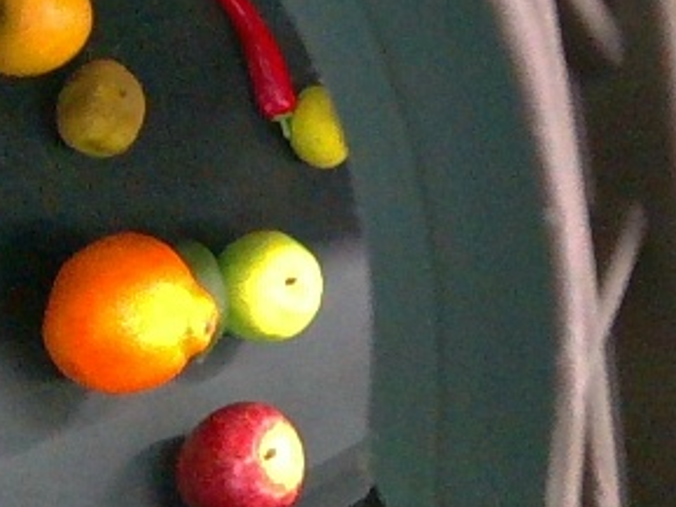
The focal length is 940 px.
The depth of the point at (78, 199) is 617 millimetres.
The actual distance between the point at (78, 199) and the point at (171, 258) is close to 98 millimetres.
Seen from the camera, the point at (286, 440) lies at a depth of 614 millimetres.
The estimated depth of the point at (57, 372) from the camera is 573 millimetres.
The point at (274, 419) sits 618 millimetres from the camera.
In this image, the depth of the point at (211, 424) is roughly 608 millimetres.
In this image, the depth of the point at (171, 258) is roughly 560 millimetres.
